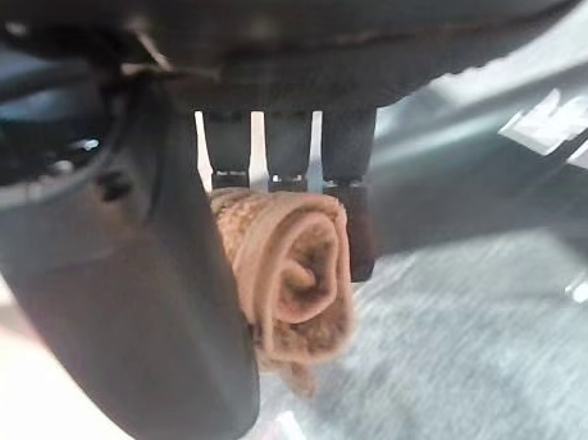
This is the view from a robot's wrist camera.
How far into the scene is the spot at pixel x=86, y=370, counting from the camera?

5.8 cm

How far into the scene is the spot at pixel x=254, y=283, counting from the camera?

8.0 cm

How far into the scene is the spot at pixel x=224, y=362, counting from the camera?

6.7 cm

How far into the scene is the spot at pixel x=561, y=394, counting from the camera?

14.2 cm

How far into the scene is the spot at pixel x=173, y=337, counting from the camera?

5.9 cm

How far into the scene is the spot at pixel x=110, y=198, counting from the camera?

4.6 cm

